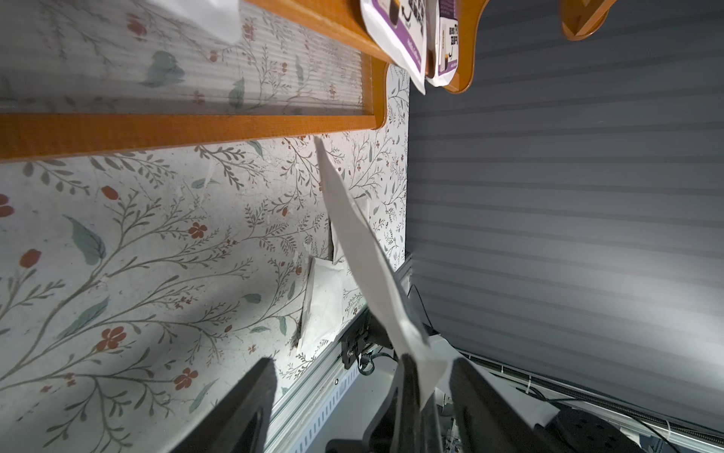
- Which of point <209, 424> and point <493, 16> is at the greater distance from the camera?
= point <493, 16>
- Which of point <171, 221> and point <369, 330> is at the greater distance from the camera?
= point <369, 330>
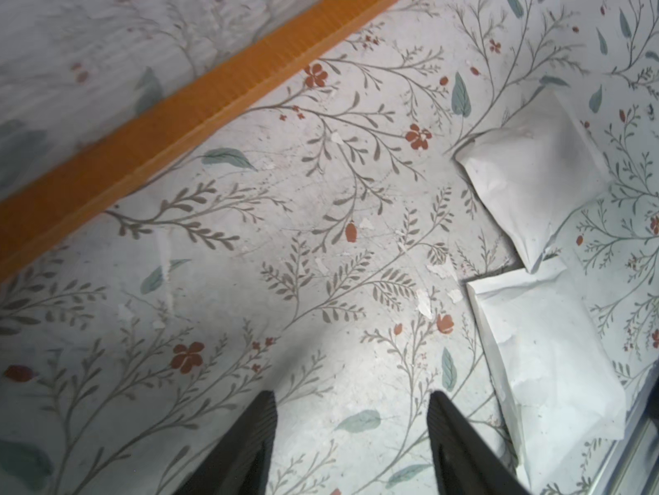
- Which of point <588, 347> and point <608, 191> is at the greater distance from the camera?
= point <608, 191>
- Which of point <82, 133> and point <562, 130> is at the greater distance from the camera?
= point <562, 130>
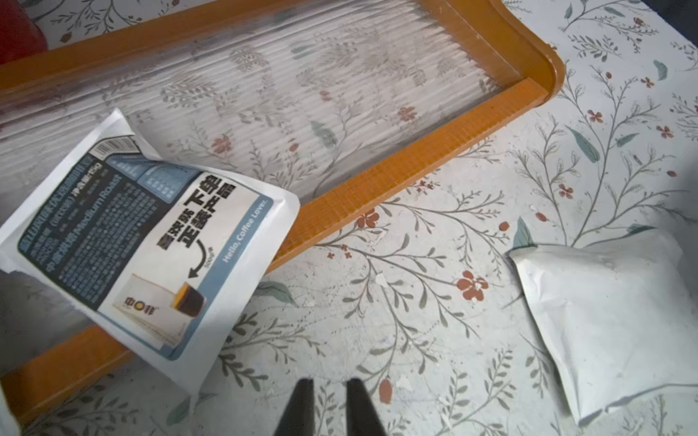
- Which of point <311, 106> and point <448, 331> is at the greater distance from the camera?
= point <311, 106>
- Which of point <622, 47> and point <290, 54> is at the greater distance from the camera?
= point <622, 47>
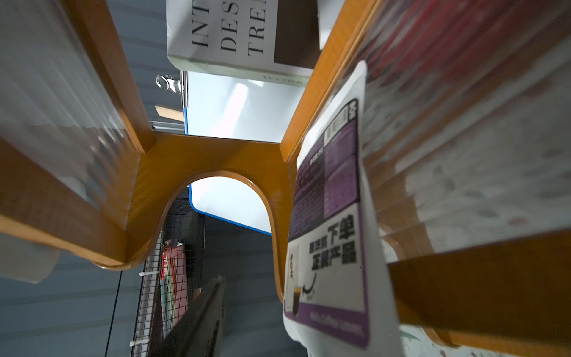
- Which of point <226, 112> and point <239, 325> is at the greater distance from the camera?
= point <239, 325>
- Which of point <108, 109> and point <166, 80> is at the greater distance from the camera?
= point <166, 80>
